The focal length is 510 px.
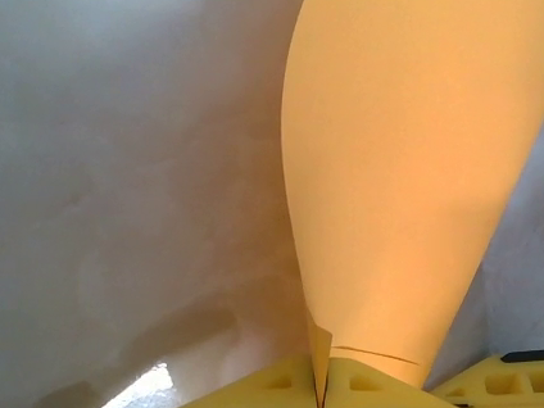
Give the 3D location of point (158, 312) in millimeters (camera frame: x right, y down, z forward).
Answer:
(-22, 21, 100)

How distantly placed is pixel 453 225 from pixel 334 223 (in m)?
0.04

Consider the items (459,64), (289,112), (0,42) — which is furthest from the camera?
(459,64)

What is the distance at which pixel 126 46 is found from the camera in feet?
0.29

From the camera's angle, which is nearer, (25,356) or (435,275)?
(25,356)

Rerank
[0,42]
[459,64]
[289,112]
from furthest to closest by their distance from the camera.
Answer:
1. [459,64]
2. [289,112]
3. [0,42]

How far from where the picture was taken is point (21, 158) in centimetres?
8.2

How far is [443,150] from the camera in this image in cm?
13.6

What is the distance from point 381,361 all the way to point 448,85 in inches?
3.07

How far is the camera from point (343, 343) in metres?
0.13

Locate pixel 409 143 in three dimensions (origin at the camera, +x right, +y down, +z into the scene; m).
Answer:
(0.036, -0.016, 0.129)

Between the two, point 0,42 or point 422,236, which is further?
point 422,236

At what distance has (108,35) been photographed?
0.09 meters

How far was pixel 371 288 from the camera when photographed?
0.13 metres

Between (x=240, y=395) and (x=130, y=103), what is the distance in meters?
0.05

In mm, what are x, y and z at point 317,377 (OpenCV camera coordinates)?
(7, 27, 79)

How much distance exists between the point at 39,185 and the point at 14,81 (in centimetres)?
1.6

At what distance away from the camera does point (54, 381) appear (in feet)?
0.30

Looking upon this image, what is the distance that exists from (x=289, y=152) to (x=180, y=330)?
4.3cm

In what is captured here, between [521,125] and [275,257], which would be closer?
[275,257]

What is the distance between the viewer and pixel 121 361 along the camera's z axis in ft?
0.32

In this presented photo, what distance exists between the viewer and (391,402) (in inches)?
2.82

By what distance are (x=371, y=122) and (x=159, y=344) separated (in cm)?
6.9
